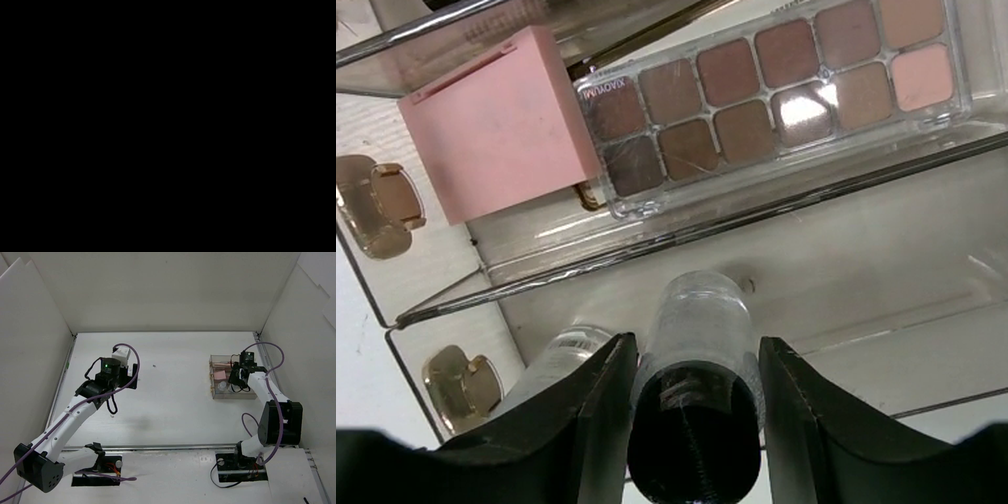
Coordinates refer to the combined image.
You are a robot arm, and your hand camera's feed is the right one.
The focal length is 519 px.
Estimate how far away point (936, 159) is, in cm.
14.4
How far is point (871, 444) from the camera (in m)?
0.07
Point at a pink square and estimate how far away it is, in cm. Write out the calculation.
Pixel: (497, 126)
Endpoints: (471, 61), (527, 200)
Span in pixels = sqrt((527 - 471)^2 + (200 - 61)^2) = 150 px
Physical span: about 4.9 cm
Depth = focal length * physical span / span in pixels = 519 * 4.9 / 150 = 17.0 cm
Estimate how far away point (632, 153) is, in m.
0.18
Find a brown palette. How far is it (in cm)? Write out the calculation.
Pixel: (773, 87)
Endpoints: (598, 144), (953, 37)
Span in pixels = sqrt((953 - 598)^2 + (144 - 37)^2) = 371 px
Physical span: about 12.5 cm
Depth = focal length * physical span / span in pixels = 519 * 12.5 / 371 = 17.5 cm
